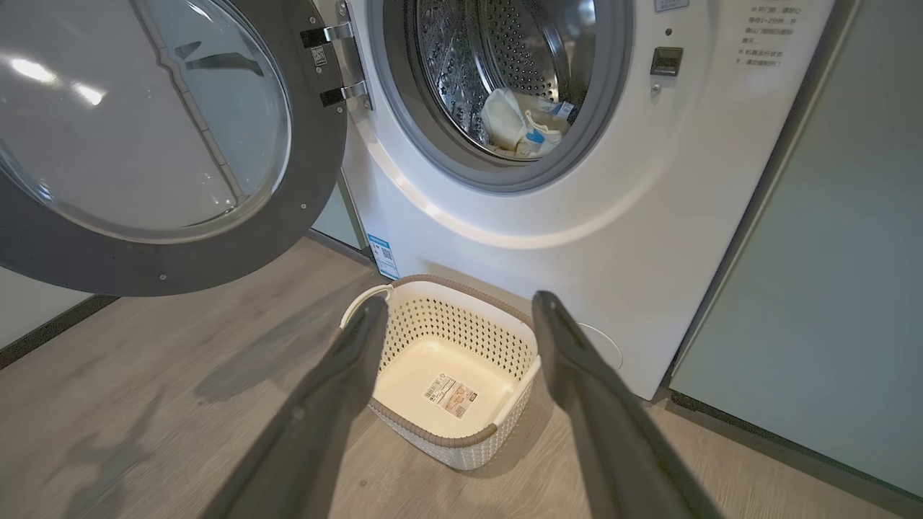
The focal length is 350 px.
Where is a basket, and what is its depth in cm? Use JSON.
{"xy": [459, 365], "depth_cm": 64.5}
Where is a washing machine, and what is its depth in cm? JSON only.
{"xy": [193, 109], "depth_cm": 40.8}
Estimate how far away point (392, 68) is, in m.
0.484
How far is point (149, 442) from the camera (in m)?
0.606
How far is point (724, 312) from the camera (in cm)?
37.5
